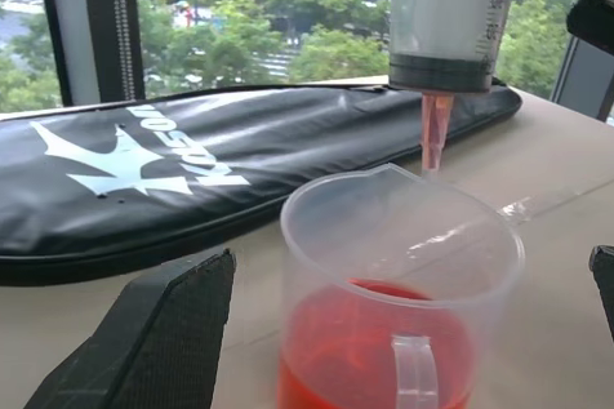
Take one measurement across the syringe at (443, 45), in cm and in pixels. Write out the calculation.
Real size: about 4.7 cm
Edges: (391, 43), (497, 49)
Size in pixels = sqrt((497 - 391)^2 + (49 - 43)^2) = 106 px
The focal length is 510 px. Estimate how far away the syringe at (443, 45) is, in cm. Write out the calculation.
Depth = focal length * real size / size in pixels = 510 * 4.7 / 106 = 22.6 cm
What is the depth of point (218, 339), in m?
0.093
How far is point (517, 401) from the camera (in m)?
0.243
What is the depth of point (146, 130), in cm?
37.2
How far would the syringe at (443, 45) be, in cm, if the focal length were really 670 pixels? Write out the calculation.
Depth = focal length * real size / size in pixels = 670 * 4.7 / 106 = 29.7 cm
